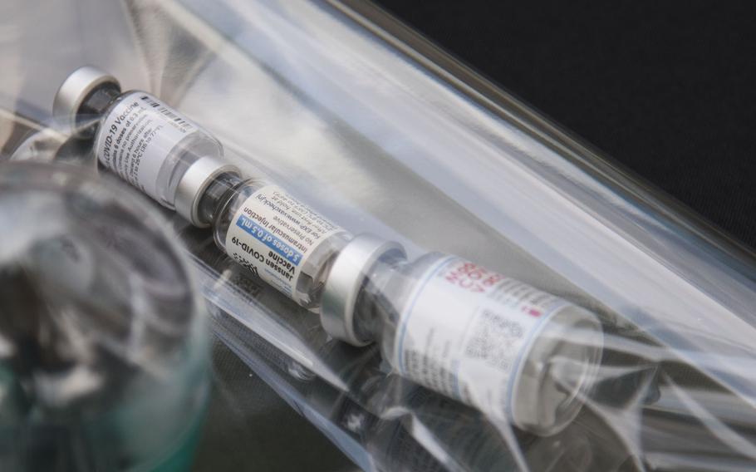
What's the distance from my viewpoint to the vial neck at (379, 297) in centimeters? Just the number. 26.7
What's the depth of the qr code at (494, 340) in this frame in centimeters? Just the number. 24.8
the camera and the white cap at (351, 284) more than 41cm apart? nope
